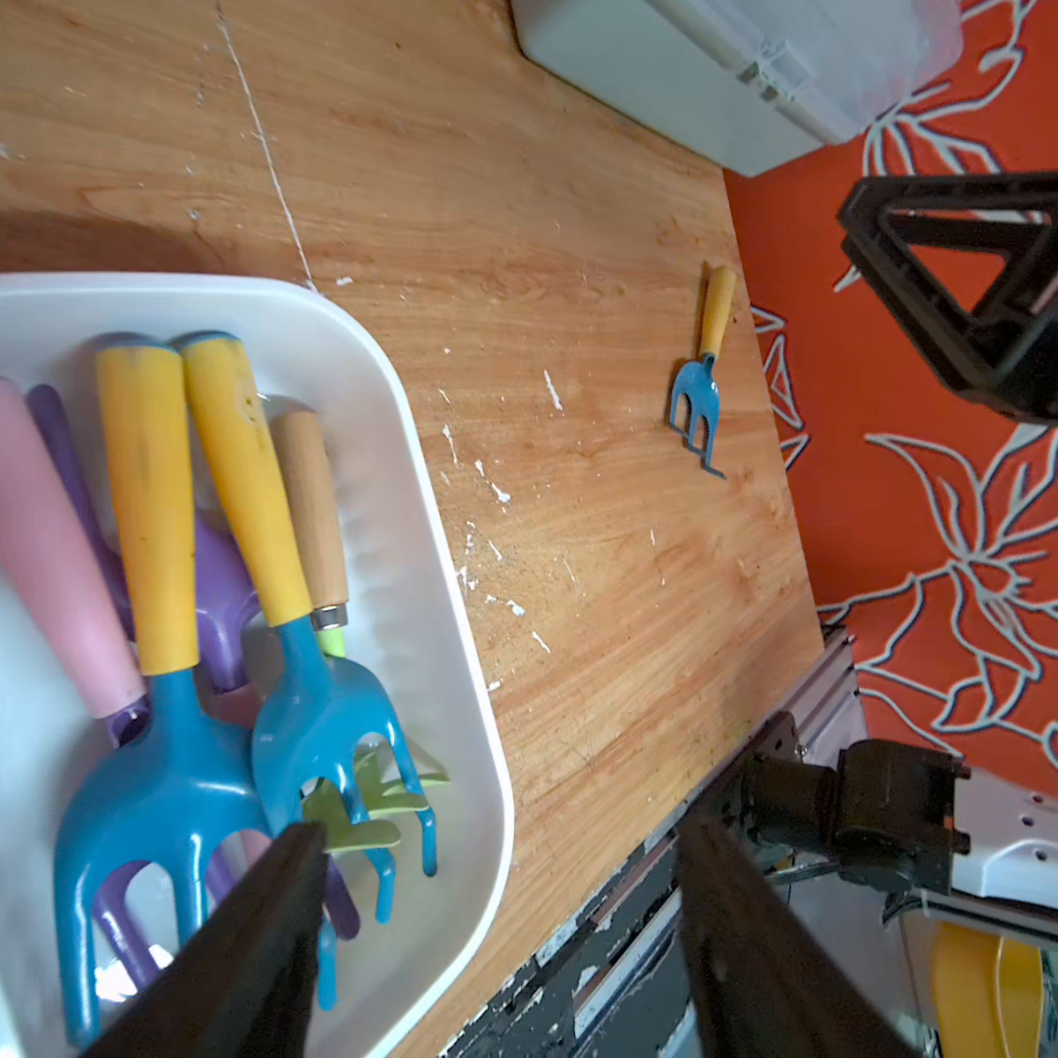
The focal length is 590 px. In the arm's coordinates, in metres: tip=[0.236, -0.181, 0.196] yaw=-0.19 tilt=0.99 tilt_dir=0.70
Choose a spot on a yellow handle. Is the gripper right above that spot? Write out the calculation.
Yellow handle: pixel (142, 380)
Spot straight below the gripper: (206, 758)
Gap right in the picture ≈ -0.034 m
Gap up in the picture ≈ 0.111 m
Picture right, in the arm's axes = (cos(yaw), sin(yaw)) = (cos(-0.19), sin(-0.19)) = (0.982, -0.189)
Picture up, in the arm's axes = (-sin(yaw), cos(yaw)) = (0.189, 0.982)
Move = gap right · picture right + gap up · picture up = -0.034 · (0.982, -0.189) + 0.111 · (0.189, 0.982) = (-0.012, 0.115) m
Target = tip + move = (0.236, -0.181) + (-0.012, 0.115) = (0.224, -0.066) m
Distance to move = √((-0.012)² + 0.115²) = 0.116 m
Lined up (within 0.02 m)? 0.116 ≥ 0.02, so no
